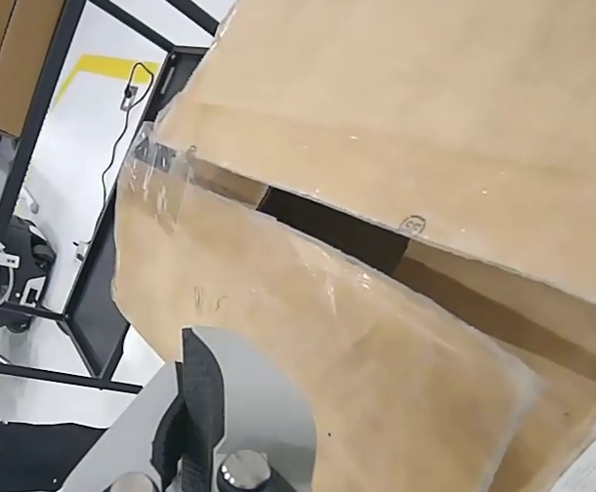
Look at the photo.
What is the distance between the camera and the spot at pixel <412, 469>? -> The spot at pixel <412, 469> sits about 17.5 centimeters away.
Depth order question: does the spot at pixel <234, 41> come after the spot at pixel <489, 465> going away from the camera? Return a boolean. -> True
At what distance from the camera does the spot at pixel <86, 275> appear? -> The spot at pixel <86, 275> sits about 107.1 centimeters away.
how far away is the spot at pixel <531, 447> from the camera in this shot -> 16.5 centimeters.
Distance of the spot at pixel <265, 304> from the lens? -> Around 24.8 centimeters.
